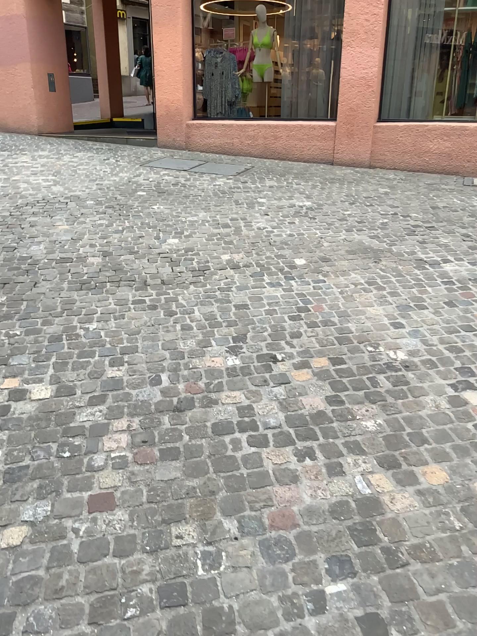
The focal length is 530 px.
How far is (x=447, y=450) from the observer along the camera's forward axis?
2.13 m

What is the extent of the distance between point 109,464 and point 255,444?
0.59 metres

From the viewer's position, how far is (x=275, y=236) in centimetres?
450

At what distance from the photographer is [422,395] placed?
8.13ft

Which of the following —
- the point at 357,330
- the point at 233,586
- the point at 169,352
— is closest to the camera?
the point at 233,586

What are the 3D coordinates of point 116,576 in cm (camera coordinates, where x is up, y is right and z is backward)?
(-82, -37, -163)

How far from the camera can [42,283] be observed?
142 inches

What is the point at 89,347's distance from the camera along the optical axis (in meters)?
2.84

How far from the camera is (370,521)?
5.94 ft

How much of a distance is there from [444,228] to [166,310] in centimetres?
279

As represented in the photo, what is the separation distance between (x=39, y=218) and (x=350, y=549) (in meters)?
4.08

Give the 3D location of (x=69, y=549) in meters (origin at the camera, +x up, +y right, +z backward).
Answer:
(-0.77, -0.54, -1.71)

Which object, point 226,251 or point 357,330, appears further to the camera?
point 226,251

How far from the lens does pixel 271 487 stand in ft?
6.43

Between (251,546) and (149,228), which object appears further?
(149,228)

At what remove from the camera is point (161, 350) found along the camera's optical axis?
2824mm

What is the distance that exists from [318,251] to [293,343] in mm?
1480

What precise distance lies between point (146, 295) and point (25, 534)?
189 cm

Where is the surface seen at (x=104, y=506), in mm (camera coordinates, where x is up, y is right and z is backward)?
(-692, -470, -1868)

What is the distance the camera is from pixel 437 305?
3330 millimetres

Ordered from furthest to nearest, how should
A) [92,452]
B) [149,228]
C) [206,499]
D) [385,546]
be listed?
[149,228] → [92,452] → [206,499] → [385,546]

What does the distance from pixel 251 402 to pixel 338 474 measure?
56cm
